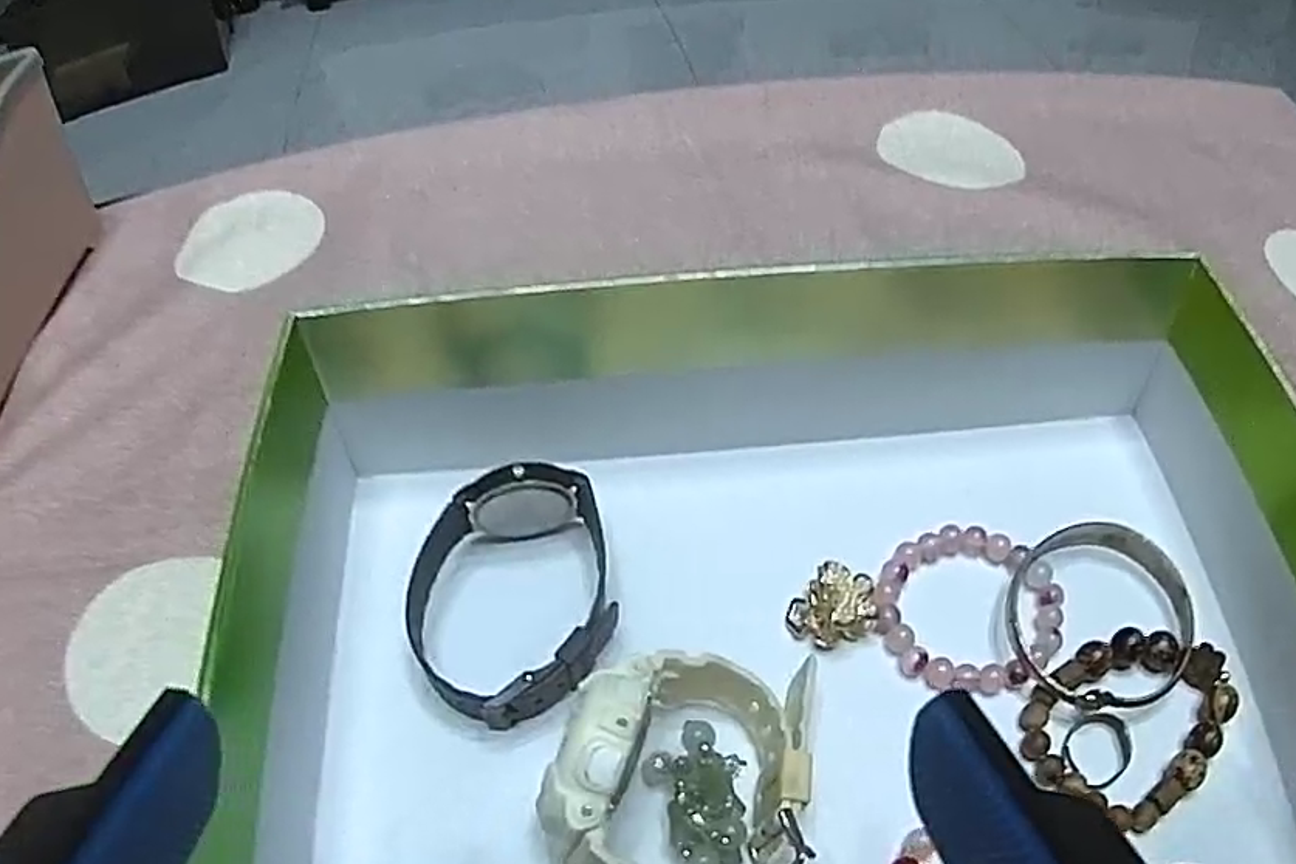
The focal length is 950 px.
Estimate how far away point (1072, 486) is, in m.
0.28
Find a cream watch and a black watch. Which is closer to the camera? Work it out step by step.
Cream watch: at (607, 744), depth ~ 19.9 cm
Black watch: at (530, 499), depth ~ 26.9 cm
Comparison: 19.9 < 26.9
Closer: cream watch
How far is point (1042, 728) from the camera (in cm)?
22.3
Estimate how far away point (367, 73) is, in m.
1.45
